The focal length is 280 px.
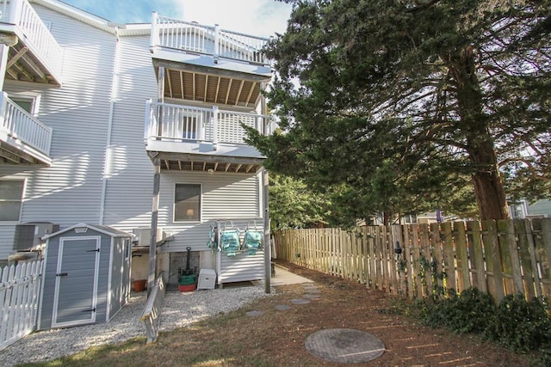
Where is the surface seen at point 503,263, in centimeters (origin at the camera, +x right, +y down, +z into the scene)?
(365, 128, 443)

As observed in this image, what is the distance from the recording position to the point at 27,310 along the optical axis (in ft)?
16.9

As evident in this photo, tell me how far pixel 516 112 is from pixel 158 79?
8.14m

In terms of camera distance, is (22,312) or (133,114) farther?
(133,114)

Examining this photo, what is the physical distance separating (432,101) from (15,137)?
987 cm

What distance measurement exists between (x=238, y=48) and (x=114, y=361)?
28.2ft

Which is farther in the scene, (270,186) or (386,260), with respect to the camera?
(270,186)

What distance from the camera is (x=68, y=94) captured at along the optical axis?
910 centimetres

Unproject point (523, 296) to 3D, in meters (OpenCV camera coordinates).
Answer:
(3.58, 1.63, 3.99)

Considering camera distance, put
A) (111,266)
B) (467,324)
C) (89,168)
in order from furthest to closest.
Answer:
(89,168), (111,266), (467,324)

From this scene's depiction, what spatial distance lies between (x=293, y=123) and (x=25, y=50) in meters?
7.45

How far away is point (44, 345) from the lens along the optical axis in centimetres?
466

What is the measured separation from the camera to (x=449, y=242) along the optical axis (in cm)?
538

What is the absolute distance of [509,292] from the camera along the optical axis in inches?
169

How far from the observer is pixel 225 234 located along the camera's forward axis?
859 centimetres

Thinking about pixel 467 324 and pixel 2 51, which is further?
pixel 2 51

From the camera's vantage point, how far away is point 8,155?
25.2 feet

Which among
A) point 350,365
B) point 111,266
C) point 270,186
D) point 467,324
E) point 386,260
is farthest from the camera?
point 270,186

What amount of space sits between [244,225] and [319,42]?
6.52m

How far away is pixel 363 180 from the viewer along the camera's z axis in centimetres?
520

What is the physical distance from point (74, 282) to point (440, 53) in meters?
7.64

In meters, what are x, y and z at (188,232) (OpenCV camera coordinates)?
(-2.90, 1.63, 9.17)

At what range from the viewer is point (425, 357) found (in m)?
3.64
